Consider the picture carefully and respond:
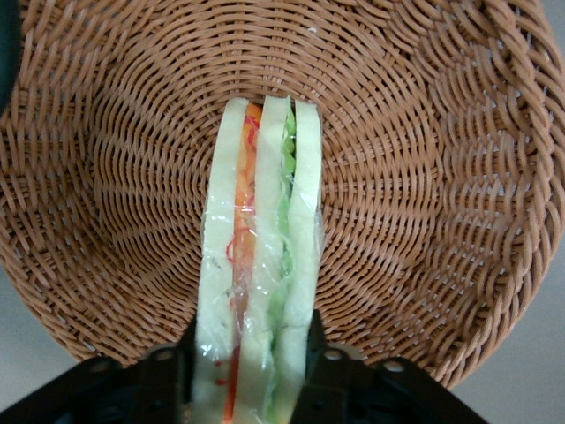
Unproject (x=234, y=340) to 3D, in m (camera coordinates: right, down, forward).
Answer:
(-0.019, 0.047, 0.130)

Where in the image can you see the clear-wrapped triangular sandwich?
(261,265)

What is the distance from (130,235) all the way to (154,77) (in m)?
0.102

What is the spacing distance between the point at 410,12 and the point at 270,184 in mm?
104

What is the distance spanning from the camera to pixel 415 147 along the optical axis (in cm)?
18.8

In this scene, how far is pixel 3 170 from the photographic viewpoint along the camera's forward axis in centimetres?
18.5

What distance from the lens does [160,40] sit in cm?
18.9

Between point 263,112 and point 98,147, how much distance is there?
11.8 centimetres

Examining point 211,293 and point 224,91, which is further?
point 224,91

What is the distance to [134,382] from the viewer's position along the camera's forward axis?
107 millimetres

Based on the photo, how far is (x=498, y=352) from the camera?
23.3 cm

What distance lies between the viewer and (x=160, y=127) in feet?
0.666

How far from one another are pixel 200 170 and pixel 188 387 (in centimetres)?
12.6

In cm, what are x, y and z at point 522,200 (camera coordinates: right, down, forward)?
(10.7, -0.7, 15.3)

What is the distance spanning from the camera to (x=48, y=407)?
9.0cm

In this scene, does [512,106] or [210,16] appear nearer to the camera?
[512,106]

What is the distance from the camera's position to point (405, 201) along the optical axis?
0.198 metres

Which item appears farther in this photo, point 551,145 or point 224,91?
point 224,91
